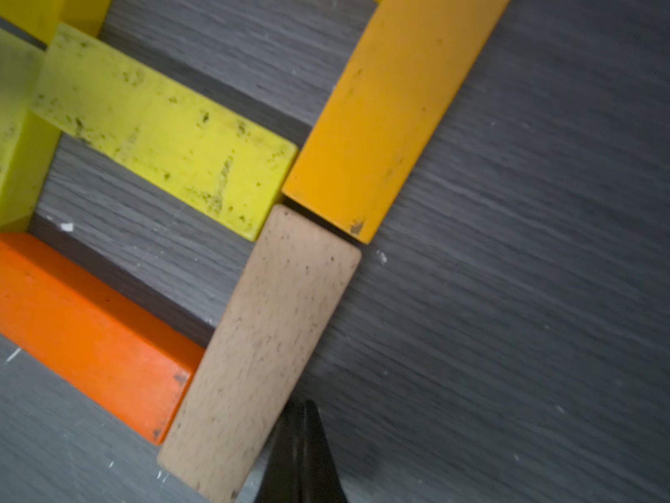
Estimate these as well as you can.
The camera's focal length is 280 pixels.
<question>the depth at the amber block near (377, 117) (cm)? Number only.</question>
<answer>7.8</answer>
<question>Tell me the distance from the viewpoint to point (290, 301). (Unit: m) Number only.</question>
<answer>0.081</answer>
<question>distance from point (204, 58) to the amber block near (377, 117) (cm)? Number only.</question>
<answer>6.7</answer>
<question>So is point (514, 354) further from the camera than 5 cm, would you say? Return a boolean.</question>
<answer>true</answer>
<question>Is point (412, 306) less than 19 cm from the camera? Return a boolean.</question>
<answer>true</answer>
